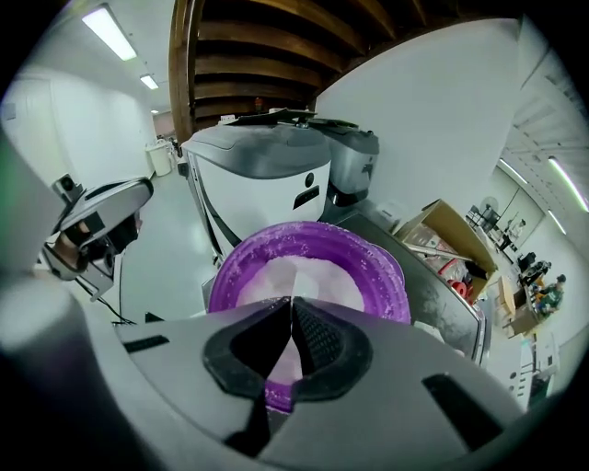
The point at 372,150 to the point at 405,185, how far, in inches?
19.7
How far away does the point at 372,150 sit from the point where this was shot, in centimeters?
78.0
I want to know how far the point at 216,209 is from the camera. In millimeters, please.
462
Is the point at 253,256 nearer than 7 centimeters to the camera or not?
no
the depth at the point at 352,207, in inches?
41.6
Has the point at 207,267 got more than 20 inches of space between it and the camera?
yes
